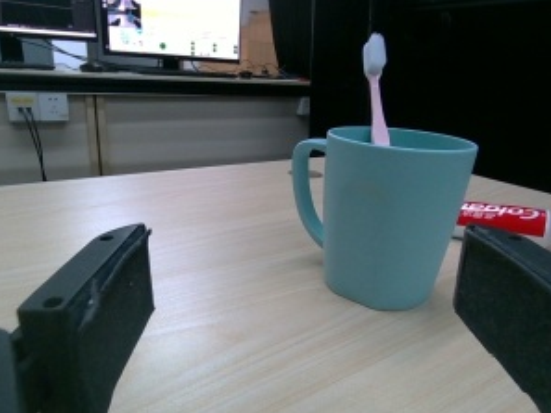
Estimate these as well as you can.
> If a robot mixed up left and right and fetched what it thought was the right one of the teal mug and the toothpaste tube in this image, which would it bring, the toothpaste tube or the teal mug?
The teal mug
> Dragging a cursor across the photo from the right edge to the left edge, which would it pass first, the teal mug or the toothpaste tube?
The toothpaste tube
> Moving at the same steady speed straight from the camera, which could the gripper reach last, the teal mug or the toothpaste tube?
The toothpaste tube
